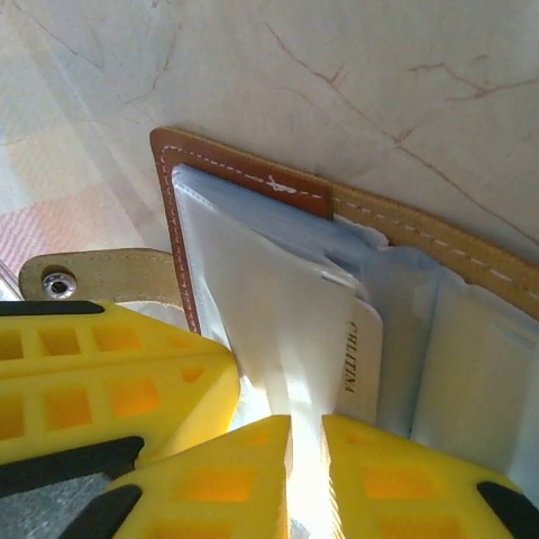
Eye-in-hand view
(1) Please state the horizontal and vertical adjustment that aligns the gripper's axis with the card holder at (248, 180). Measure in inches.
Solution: Move the gripper 0.5 inches left and 2.0 inches up.
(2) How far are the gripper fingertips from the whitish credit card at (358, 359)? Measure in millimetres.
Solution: Looks like 26 millimetres.
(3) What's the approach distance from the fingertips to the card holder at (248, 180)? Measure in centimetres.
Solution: The card holder at (248, 180): 2.0 centimetres.
